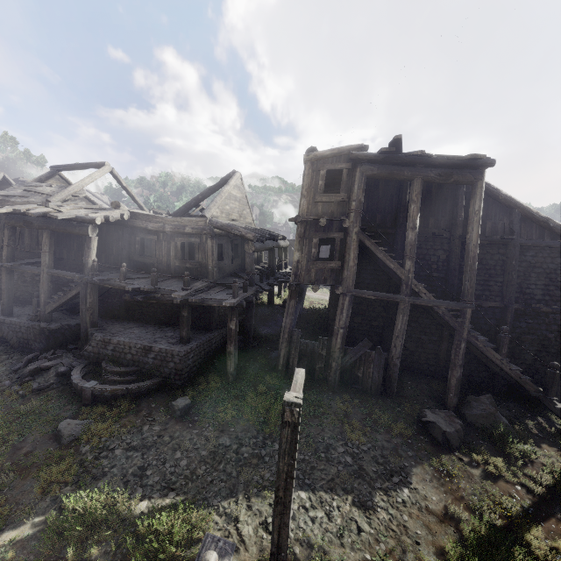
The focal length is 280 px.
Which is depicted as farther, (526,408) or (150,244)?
(150,244)

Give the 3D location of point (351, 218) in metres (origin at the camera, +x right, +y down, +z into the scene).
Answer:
(2.92, -2.53, 11.48)

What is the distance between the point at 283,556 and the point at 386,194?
43.3 feet

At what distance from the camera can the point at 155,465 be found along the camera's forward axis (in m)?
8.12

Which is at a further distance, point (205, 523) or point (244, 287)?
point (244, 287)

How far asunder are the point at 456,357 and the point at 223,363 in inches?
388

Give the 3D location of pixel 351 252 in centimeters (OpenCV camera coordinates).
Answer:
(290, -113, 1152)

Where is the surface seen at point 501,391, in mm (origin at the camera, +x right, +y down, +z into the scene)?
(10227, 5124, 12961)

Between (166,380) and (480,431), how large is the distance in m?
11.9

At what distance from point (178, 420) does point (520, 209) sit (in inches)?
647

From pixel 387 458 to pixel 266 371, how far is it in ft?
18.7

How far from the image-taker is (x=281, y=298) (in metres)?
22.8

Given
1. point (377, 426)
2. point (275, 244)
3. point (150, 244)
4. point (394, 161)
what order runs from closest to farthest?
point (377, 426) < point (394, 161) < point (275, 244) < point (150, 244)

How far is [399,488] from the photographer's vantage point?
8016 millimetres

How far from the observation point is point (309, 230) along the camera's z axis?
472 inches

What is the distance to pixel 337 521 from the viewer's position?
7082 millimetres

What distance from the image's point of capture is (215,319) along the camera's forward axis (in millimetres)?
14281

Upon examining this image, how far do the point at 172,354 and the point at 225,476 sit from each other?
4.92 metres

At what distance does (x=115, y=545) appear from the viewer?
6.28 meters

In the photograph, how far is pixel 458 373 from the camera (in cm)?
1114

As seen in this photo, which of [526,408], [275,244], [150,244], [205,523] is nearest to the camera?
[205,523]

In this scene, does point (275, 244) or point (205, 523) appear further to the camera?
point (275, 244)

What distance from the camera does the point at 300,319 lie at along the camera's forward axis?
18016mm
